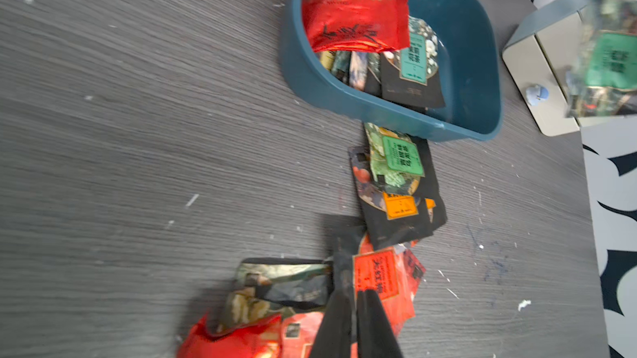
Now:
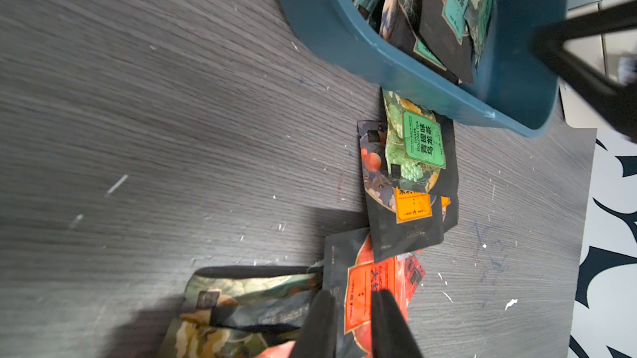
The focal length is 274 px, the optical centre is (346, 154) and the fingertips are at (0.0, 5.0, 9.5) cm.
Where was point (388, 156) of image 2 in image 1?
[373, 169]
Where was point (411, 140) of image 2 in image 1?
[391, 156]
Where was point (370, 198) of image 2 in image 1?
[364, 203]
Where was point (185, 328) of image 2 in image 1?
[238, 299]
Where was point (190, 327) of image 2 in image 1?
[241, 298]
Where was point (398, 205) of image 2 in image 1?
[387, 206]
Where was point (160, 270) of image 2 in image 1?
[219, 259]
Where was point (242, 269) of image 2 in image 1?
[274, 259]
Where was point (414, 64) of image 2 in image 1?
[384, 102]
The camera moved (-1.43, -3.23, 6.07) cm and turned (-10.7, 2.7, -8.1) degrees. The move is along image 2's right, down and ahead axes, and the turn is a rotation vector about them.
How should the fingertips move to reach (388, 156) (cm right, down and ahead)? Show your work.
Same point in image 1: (373, 169)
Lens distortion: small
Without the rotation = (373, 169) rotated by (10.7, -2.7, 8.1) degrees = (361, 121)
Disparity in y = 121 - 156 = -35 px
Pixels from centre = 121 - 154 = -33 px
Depth = (focal length · move down - pixels from centre · move ahead) / disparity = (274 · (-3.23) - (-33) · 6.07) / (-35) = (-885.02 - (-200.31)) / (-35) = -684.71 / (-35) = 19.6 cm
Right of the camera = (x - centre x) · depth / focal length = (388 - 346) · 19.6 / 274 = 3.0 cm
Down from the camera = (y - centre y) · depth / focal length = (156 - 154) · 19.6 / 274 = 0.1 cm
From the fingertips = (right, down, depth) - fingertips = (3.0, 0.1, 19.6) - (0.0, 5.0, 9.5) = (3.0, -4.9, 10.1) cm
Would closing now pinch that exact spot? no
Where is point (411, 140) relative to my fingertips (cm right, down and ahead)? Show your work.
Same point in image 1: (391, 156)
Lens distortion: small
Without the rotation = (391, 156) rotated by (10.7, -2.7, 8.1) degrees = (381, 110)
Disparity in x = 381 - 411 = -30 px
Pixels from centre = 381 - 346 = 35 px
Depth = (focal length · move right - pixels from centre · move ahead) / disparity = (274 · (-1.43) - 35 · 6.07) / (-30) = (-391.82 - 212.45) / (-30) = -604.27 / (-30) = 20.1 cm
Right of the camera = (x - centre x) · depth / focal length = (411 - 346) · 20.1 / 274 = 4.8 cm
Down from the camera = (y - centre y) · depth / focal length = (140 - 154) · 20.1 / 274 = -1.0 cm
From the fingertips = (right, down, depth) - fingertips = (4.8, -1.0, 20.1) - (0.0, 5.0, 9.5) = (4.8, -6.0, 10.6) cm
Would closing now pinch that exact spot? no
